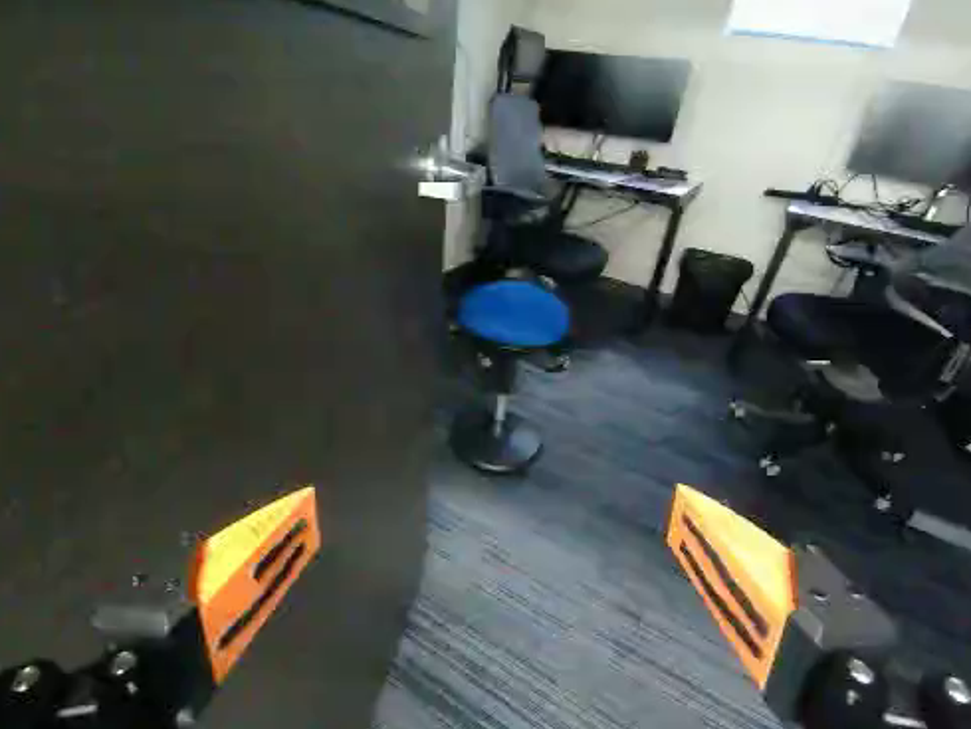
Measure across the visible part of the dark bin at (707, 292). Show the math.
Actual size: about 32.9 cm
Edge pixels: (677, 285), (737, 300)
Apparent size = sqrt((737 - 677)^2 + (300 - 285)^2) = 62 px
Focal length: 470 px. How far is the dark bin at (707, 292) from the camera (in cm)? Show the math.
Distance from the camera = focal length * actual size / apparent size = 470 * 32.9 / 62 = 249.4 cm
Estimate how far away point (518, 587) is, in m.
1.25
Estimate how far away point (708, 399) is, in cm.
212.1
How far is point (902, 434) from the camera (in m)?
2.03
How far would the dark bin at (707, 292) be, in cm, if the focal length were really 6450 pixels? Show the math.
Distance from the camera = focal length * actual size / apparent size = 6450 * 32.9 / 62 = 3422.7 cm
